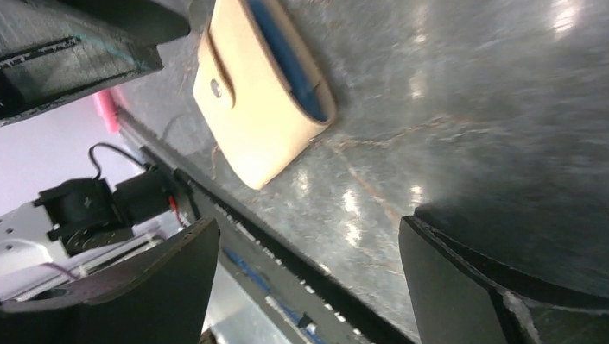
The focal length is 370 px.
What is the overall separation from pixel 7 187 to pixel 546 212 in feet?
2.732

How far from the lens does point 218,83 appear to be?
190 millimetres

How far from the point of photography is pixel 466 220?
0.408 feet

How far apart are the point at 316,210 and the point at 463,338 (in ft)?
0.431

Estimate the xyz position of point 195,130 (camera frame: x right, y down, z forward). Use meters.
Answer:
(-0.097, -0.037, 0.338)

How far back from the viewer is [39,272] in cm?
67.6

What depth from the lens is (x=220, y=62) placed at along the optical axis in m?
0.187

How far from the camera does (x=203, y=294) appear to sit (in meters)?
0.125

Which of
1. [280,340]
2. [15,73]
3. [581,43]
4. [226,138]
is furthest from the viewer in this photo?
[280,340]

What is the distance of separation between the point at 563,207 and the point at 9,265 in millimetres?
505

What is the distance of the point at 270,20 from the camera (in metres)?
0.160

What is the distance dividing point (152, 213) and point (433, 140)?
0.450 meters

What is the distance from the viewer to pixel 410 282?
130mm

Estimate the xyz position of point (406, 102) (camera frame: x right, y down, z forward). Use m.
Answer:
(0.034, -0.023, 0.125)

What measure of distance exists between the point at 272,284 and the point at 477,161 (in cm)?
26.4

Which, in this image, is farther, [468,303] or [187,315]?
[187,315]

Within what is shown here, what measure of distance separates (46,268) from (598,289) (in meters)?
0.812

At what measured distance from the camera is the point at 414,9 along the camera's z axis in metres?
0.108

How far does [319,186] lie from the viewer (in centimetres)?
19.8

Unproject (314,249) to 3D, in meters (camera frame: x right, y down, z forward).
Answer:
(0.006, 0.050, 0.237)

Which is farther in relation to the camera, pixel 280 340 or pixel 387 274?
pixel 280 340

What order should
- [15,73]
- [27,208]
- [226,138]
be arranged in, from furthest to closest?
[27,208]
[226,138]
[15,73]
